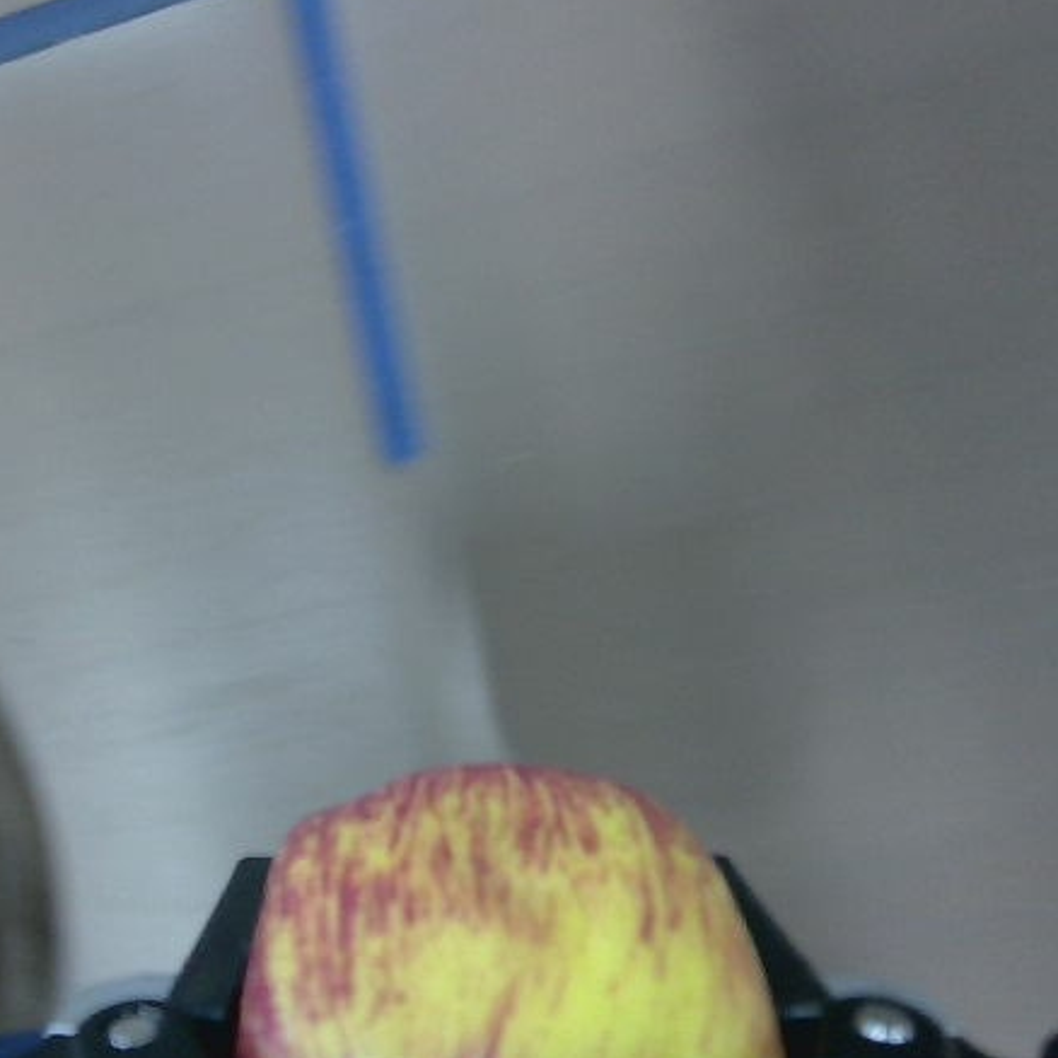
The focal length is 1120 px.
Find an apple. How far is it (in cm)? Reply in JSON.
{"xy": [501, 948], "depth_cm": 10.4}
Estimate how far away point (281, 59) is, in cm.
25.8
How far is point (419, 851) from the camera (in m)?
0.116
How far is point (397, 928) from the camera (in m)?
0.108
